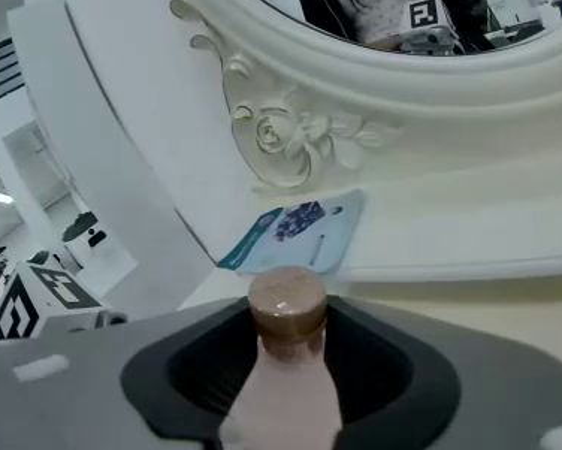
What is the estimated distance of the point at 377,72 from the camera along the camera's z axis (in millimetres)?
147

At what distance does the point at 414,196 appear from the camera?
19.1 cm

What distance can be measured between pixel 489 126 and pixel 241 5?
0.855ft

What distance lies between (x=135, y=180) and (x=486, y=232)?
3.094ft

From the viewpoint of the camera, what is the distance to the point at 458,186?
6.67 inches

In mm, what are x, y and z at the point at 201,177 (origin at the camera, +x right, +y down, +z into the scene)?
(-200, -115, 537)

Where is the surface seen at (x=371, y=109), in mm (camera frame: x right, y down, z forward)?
(84, -105, 181)

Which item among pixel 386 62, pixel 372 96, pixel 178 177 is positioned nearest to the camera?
pixel 386 62

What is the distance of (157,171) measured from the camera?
74.1 cm

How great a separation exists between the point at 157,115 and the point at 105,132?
379mm

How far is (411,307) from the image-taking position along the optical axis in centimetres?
20.1

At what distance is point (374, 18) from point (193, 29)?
8.56 inches

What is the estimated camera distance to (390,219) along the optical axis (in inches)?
7.29

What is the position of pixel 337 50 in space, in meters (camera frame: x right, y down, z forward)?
(0.047, -0.147, 0.153)

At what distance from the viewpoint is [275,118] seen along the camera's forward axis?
0.764 ft

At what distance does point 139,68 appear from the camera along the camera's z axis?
1.315 feet

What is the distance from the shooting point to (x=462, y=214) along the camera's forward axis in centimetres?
14.5

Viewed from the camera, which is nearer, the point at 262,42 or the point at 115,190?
the point at 262,42

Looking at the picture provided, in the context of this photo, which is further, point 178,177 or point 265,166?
point 178,177

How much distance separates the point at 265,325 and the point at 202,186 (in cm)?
53.1

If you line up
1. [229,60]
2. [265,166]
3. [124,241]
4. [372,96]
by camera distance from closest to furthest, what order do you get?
[372,96], [229,60], [265,166], [124,241]

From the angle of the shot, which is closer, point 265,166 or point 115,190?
point 265,166

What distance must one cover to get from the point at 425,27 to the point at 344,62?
8.3 centimetres
